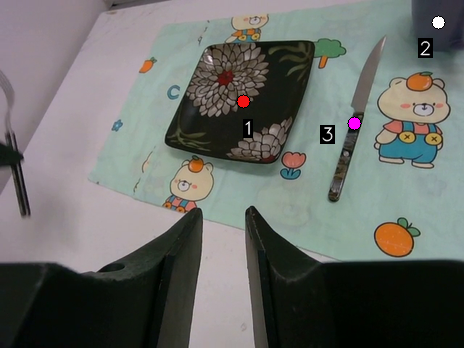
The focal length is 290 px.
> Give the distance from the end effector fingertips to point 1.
305 mm
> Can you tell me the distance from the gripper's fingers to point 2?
324 mm
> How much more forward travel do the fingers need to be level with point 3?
188 mm
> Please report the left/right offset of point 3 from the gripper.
153 mm right
